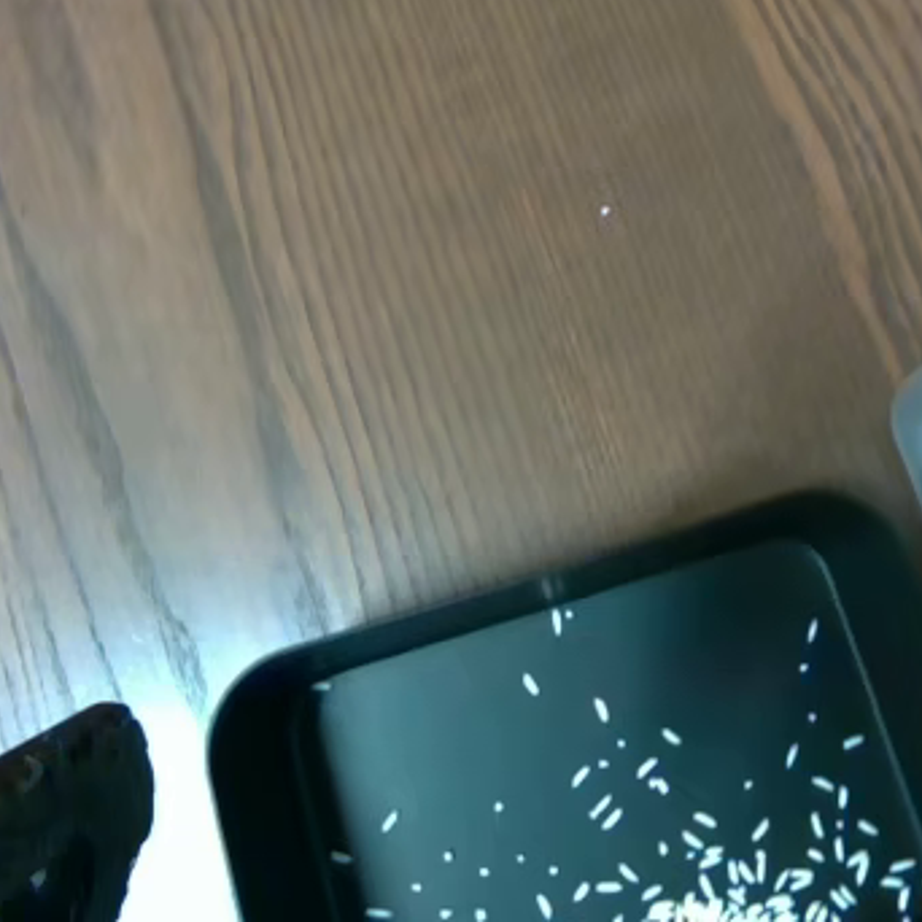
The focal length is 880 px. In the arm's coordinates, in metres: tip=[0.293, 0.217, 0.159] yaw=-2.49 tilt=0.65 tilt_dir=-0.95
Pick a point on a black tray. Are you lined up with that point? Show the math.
Black tray: pixel (389, 721)
Going straight down, the gripper lands at: (530, 665)
Gap right in the picture ≈ -0.041 m
Gap up in the picture ≈ -0.016 m
Picture right, in the arm's axes = (cos(yaw), sin(yaw)) = (cos(-2.49), sin(-2.49)) = (-0.795, -0.606)
Picture up, in the arm's axes = (-sin(yaw), cos(yaw)) = (0.606, -0.795)
Move = gap right × picture right + gap up × picture up = -0.041 × (-0.795, -0.606) + (-0.016) × (0.606, -0.795) = (0.023, 0.038) m
Goal = tip + move = (0.293, 0.217) + (0.023, 0.038) = (0.316, 0.255) m
Distance to move = √(0.023² + 0.038²) = 0.044 m
Lined up (within 0.02 m)? 0.044 ≥ 0.02, so no
